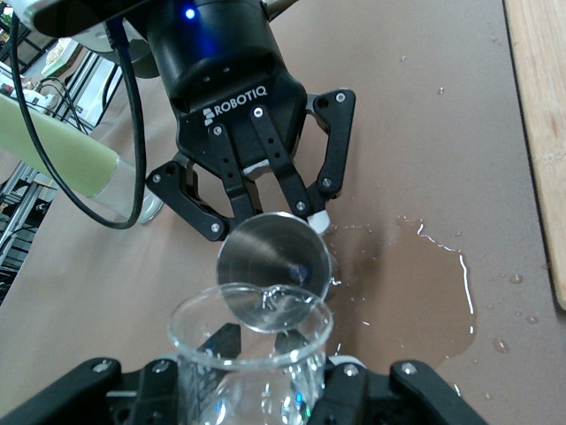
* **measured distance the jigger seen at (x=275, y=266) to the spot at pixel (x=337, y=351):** 11.6 cm.
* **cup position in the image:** (x=257, y=390)
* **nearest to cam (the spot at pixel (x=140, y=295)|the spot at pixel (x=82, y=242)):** The spot at pixel (x=140, y=295).
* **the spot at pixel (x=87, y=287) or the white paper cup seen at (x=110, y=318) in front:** No white paper cup in this image.
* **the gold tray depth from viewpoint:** Not found.
